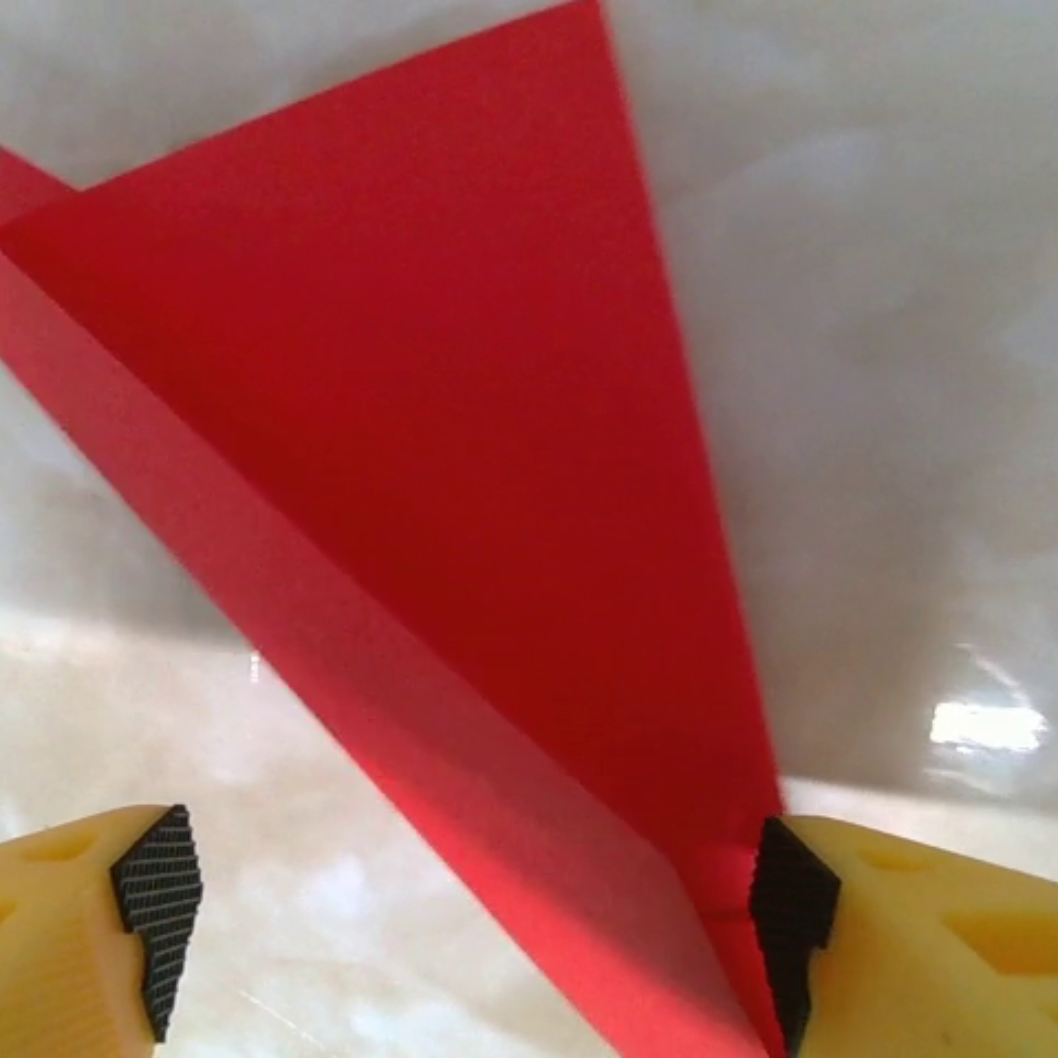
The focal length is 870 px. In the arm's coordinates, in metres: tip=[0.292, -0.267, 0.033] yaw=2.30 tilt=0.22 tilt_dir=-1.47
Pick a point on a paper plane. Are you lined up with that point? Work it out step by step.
Paper plane: pixel (439, 441)
Where the gripper would land: (500, 758)
Error right in the picture ≈ -0.008 m
Error up in the picture ≈ 0.041 m
Picture right, in the arm's axes = (cos(yaw), sin(yaw)) = (cos(2.30), sin(2.30)) = (-0.666, 0.746)
Picture up, in the arm's axes = (-sin(yaw), cos(yaw)) = (-0.746, -0.666)
Move = error right · picture right + error up · picture up = -0.008 · (-0.666, 0.746) + 0.041 · (-0.746, -0.666) = (-0.025, -0.033) m
New position = tip + move = (0.292, -0.267) + (-0.025, -0.033) = (0.267, -0.300) m
Distance to move = √((-0.025)² + (-0.033)²) = 0.041 m
Lined up (within 0.02 m)? 0.041 ≥ 0.02, so no
